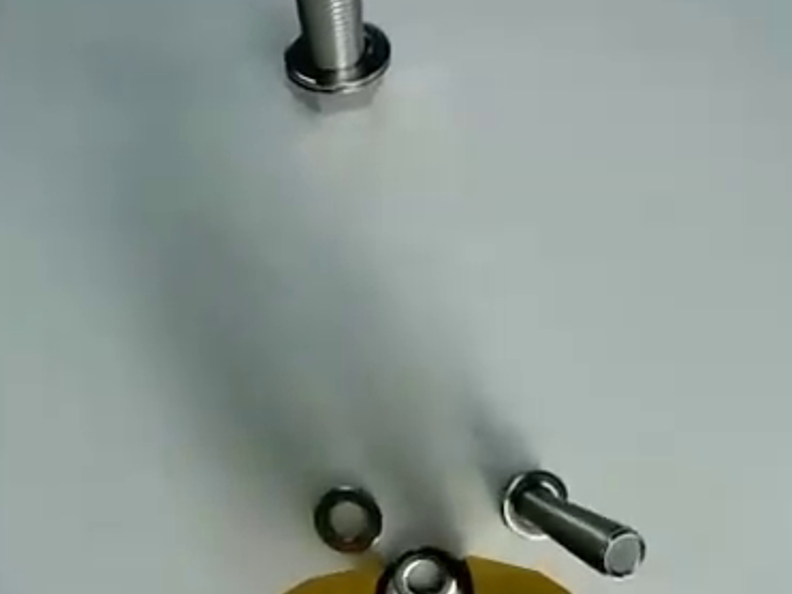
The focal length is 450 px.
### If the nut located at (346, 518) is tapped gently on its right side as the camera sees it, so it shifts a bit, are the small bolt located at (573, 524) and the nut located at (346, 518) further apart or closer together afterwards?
further apart

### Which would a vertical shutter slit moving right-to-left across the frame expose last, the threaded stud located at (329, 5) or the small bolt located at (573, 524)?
the threaded stud

